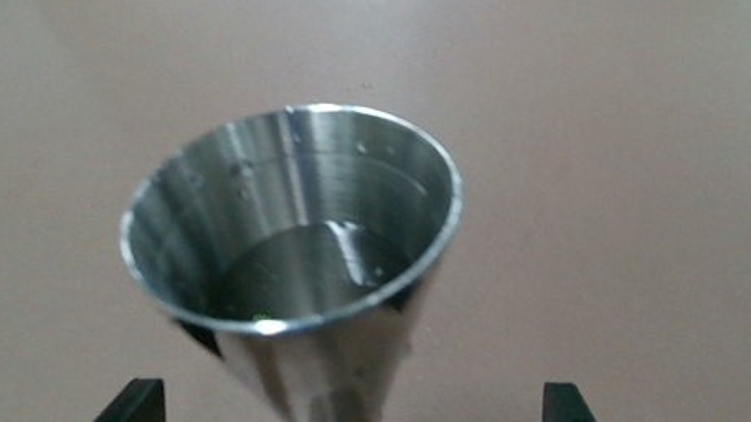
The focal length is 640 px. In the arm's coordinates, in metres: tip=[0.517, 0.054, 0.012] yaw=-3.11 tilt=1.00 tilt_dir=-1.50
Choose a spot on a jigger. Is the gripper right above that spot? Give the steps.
Jigger: at (296, 277)
Spot straight below the gripper: (357, 393)
Gap right in the picture ≈ -0.004 m
Gap up in the picture ≈ -0.017 m (as if seen from straight overhead; perspective puts the point's pixel above the landing spot)
Picture right, in the arm's axes = (cos(yaw), sin(yaw)) = (cos(-3.11), sin(-3.11)) = (-1.000, -0.032)
Picture up, in the arm's axes = (-sin(yaw), cos(yaw)) = (0.032, -1.000)
Move = gap right × picture right + gap up × picture up = -0.004 × (-1.000, -0.032) + (-0.017) × (0.032, -1.000) = (0.003, 0.017) m
New position = tip + move = (0.517, 0.054) + (0.003, 0.017) = (0.520, 0.071) m
Length of the move = √(0.003² + 0.017²) = 0.017 m
Lined up (within 0.02 m)? 0.017 < 0.02, so yes
